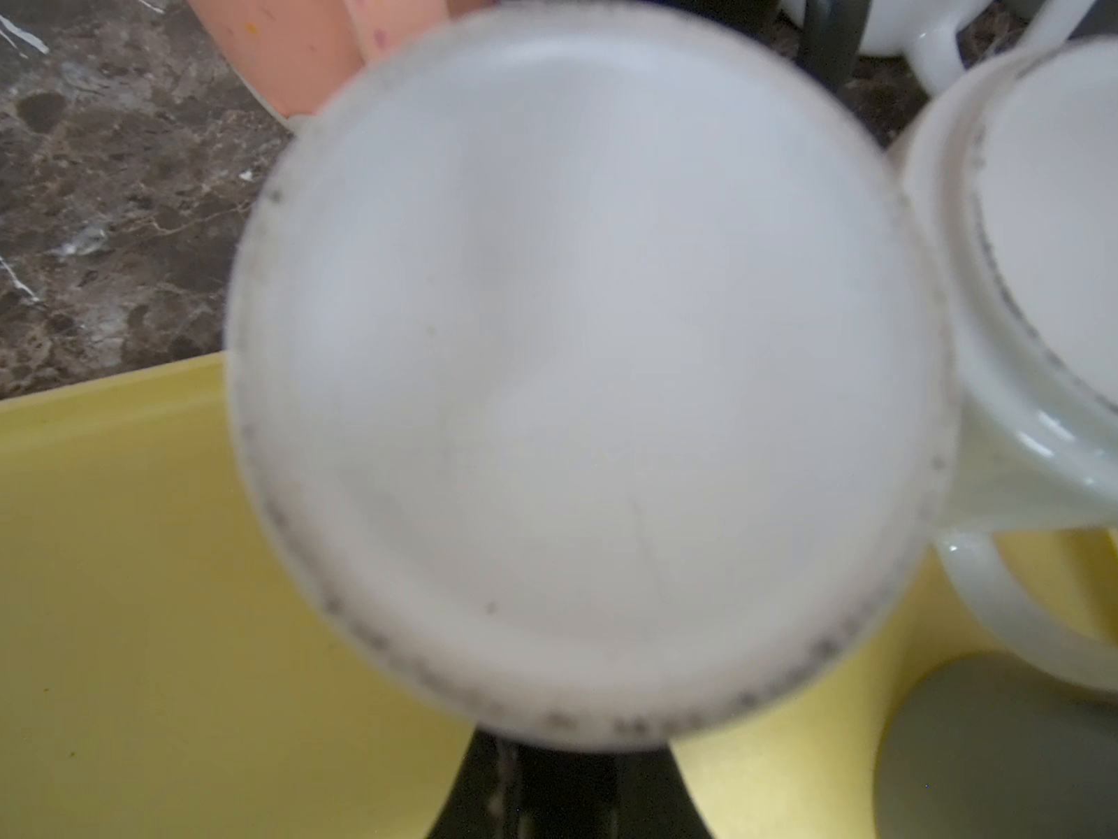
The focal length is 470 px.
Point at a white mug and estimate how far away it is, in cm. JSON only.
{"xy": [1069, 164], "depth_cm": 7.5}
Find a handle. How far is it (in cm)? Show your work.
Location: (841, 36)
Edge pixels: (801, 37), (859, 47)
Span in pixels = √((859 − 801)² + (47 − 37)²) = 59 px
Real span ≈ 1.4 cm
Depth = focal length × real span ÷ span in pixels = 470 × 1.4 ÷ 59 = 11.2 cm
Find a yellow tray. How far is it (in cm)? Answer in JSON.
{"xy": [128, 689], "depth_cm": 12.6}
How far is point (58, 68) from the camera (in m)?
0.173
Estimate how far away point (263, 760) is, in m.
0.124
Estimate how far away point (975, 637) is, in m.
0.138
